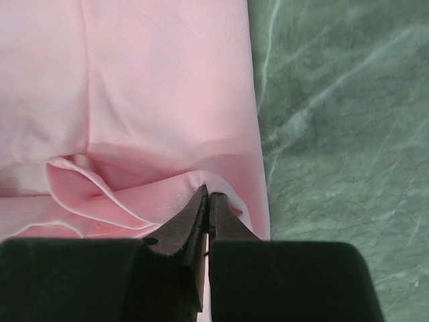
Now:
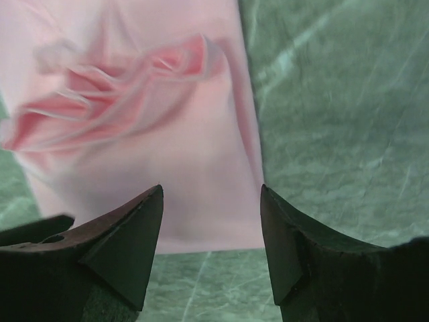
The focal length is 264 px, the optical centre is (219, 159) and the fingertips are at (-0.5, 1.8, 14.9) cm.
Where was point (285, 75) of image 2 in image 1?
[298, 136]
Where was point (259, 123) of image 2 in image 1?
[268, 189]
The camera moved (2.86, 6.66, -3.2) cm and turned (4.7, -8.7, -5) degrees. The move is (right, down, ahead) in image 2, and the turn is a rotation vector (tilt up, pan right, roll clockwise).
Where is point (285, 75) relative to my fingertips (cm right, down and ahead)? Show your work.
Match in image 1: (298, 136)
Lens distortion: small
Corrected for the turn = (298, 136) rotated by (-4.7, 8.7, 5) degrees = (345, 166)
Parallax in y = 166 - 75 = 91 px
Pixels from centre = 166 - 159 = 7 px
Depth = (focal length · move down - pixels from centre · move ahead) / parallax = (264 · 6.66 - 7 · (-3.2)) / 91 = (1758.24 - (-22.4)) / 91 = 1780.64 / 91 = 19.6 cm
Right of the camera = (x - centre x) · depth / focal length = (285 - 219) · 19.6 / 264 = 4.9 cm
Down from the camera = (y - centre y) · depth / focal length = (75 - 159) · 19.6 / 264 = -6.2 cm
From the fingertips = (right, down, depth) - fingertips = (4.9, -6.2, 19.6) - (-0.5, 1.8, 14.9) = (5.4, -8.0, 4.7) cm
Is that point where the fingertips would close? no
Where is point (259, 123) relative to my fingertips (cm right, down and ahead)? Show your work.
Match in image 1: (268, 189)
Lens distortion: small
Corrected for the turn = (268, 189) rotated by (-4.7, 8.7, 5) degrees = (308, 219)
Parallax in y = 219 - 123 = 96 px
Pixels from centre = 219 - 159 = 60 px
Depth = (focal length · move down - pixels from centre · move ahead) / parallax = (264 · 6.66 - 60 · (-3.2)) / 96 = (1758.24 - (-192)) / 96 = 1950.24 / 96 = 20.3 cm
Right of the camera = (x - centre x) · depth / focal length = (259 - 219) · 20.3 / 264 = 3.1 cm
Down from the camera = (y - centre y) · depth / focal length = (123 - 159) · 20.3 / 264 = -2.8 cm
From the fingertips = (right, down, depth) - fingertips = (3.1, -2.8, 20.3) - (-0.5, 1.8, 14.9) = (3.6, -4.6, 5.4) cm
Is that point where the fingertips would close? no
